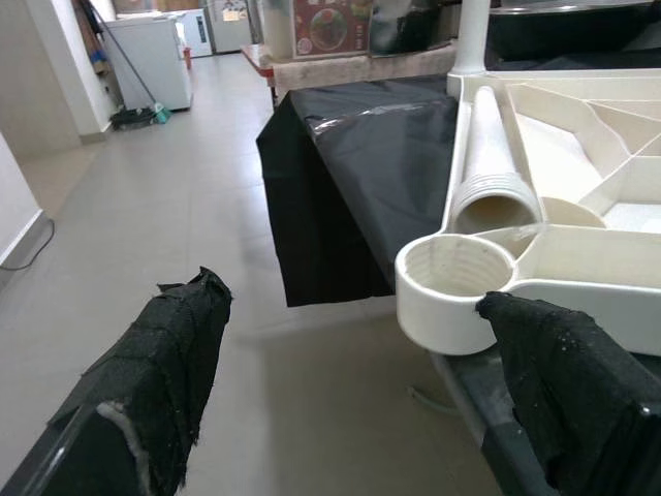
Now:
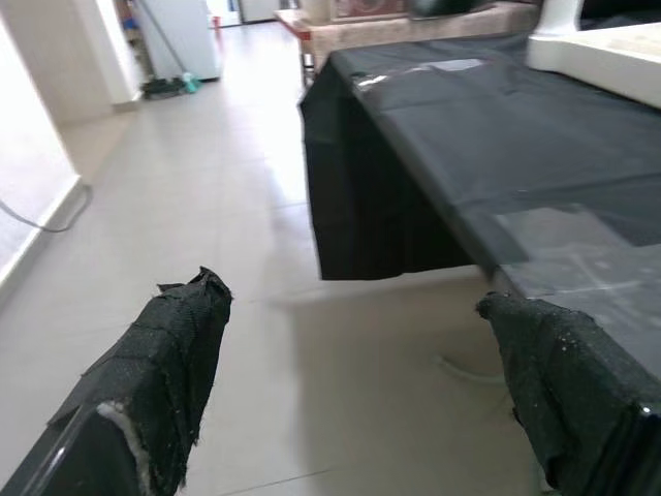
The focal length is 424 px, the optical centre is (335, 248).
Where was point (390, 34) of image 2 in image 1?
[351, 71]
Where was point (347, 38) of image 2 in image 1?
[309, 75]
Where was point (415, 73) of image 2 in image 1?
[366, 117]
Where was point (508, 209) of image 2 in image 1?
hidden
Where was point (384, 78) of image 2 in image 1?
[336, 121]
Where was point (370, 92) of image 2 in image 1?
[322, 136]
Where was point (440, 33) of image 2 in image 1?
[399, 70]
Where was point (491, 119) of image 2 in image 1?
[433, 166]
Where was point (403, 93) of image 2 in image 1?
[352, 138]
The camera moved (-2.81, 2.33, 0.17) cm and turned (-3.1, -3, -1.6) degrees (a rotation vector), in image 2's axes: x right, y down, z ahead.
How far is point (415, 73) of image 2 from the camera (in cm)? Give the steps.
Match in image 1: (366, 117)
Lens distortion: small
With the camera's turn undone = (366, 117) rotated by (3.1, 3, 1.6) degrees = (393, 92)
Shift in x = 393 − 415 = -22 px
Pixels from centre = 393 − 335 = 58 px
Depth = (focal length × move right − pixels from centre × move ahead) ÷ shift = (424 × (-2.81) − 58 × 0.17) ÷ (-22) = (-1191.44 − 9.86) ÷ (-22) = -1201.3 ÷ (-22) = 54.6 cm
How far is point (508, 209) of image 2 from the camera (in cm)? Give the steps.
Match in image 1: hidden, so can't triangulate
Depth by eye ≈ 26.3 cm
